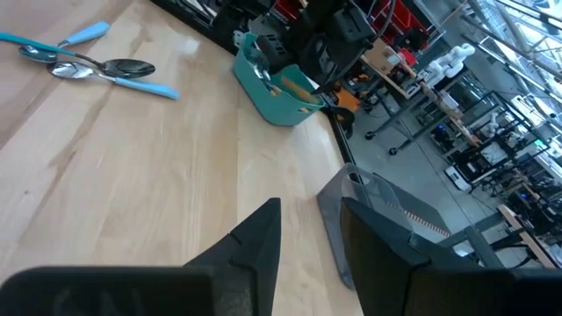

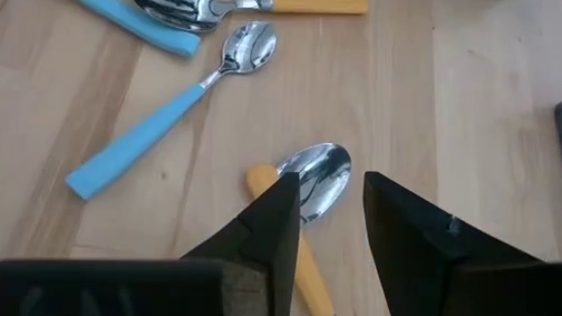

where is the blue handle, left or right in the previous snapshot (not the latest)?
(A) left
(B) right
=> (A) left
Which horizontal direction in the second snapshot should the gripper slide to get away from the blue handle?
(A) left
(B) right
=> (B) right
